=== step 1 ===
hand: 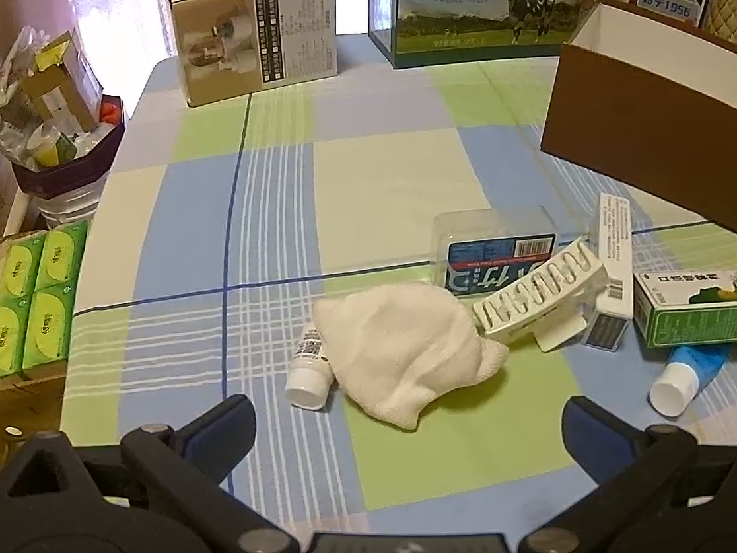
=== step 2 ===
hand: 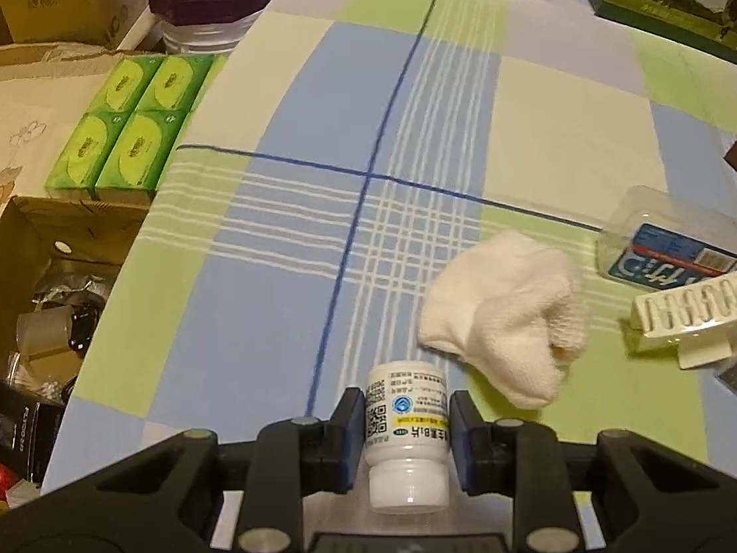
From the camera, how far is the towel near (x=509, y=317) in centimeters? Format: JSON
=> {"estimate_cm": 20.0}
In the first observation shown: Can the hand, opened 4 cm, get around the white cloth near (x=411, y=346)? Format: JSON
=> {"estimate": false}
